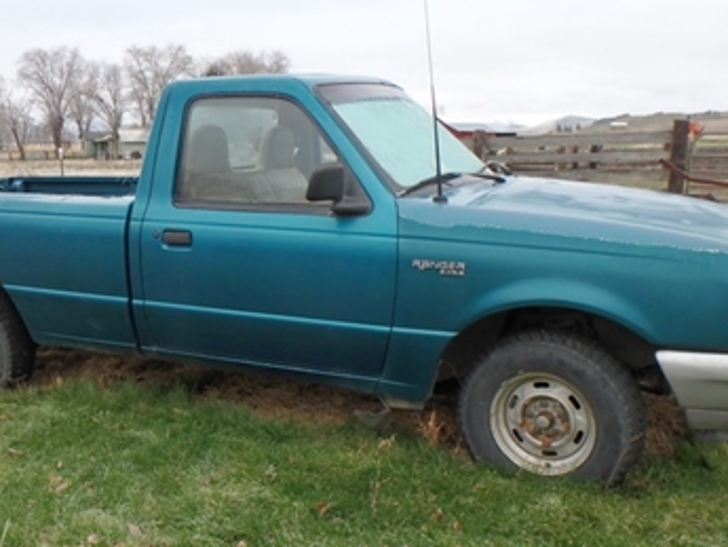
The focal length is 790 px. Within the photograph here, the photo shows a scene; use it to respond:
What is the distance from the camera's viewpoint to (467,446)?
12.8ft

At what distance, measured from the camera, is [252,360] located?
13.6ft

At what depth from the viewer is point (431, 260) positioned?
3.65 m

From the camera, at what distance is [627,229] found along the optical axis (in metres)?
3.50

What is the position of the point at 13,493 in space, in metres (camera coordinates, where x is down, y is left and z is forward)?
(1.05, 1.68, 3.57)

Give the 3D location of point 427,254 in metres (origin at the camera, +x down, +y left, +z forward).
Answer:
(-0.08, -0.28, 3.65)

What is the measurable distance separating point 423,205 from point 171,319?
4.97ft

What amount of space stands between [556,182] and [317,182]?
1.63m

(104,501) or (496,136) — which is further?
(496,136)

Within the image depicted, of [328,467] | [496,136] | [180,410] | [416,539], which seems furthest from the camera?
[496,136]

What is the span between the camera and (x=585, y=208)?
3807 mm

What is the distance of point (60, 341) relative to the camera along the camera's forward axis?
15.2 ft

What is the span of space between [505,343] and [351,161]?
3.71 ft

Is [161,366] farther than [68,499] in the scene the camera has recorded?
Yes

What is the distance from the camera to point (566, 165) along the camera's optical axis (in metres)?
13.2

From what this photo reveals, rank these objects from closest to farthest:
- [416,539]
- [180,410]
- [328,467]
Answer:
[416,539]
[328,467]
[180,410]

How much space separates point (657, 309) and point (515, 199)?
2.91ft

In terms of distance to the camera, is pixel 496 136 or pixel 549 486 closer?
pixel 549 486

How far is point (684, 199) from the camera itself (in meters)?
4.29

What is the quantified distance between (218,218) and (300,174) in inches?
19.0

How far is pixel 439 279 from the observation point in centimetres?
365

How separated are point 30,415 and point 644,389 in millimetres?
3394

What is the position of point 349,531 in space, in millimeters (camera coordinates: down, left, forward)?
(1097, 63, 3289)
